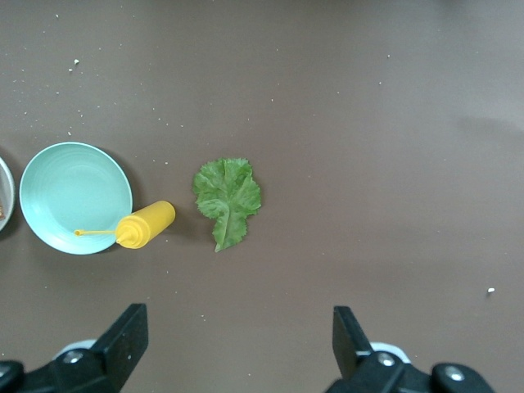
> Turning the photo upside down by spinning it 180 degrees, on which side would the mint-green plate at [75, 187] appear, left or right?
right
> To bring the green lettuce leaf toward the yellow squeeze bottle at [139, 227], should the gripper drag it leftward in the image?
yes
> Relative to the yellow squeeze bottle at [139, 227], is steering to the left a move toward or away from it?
toward
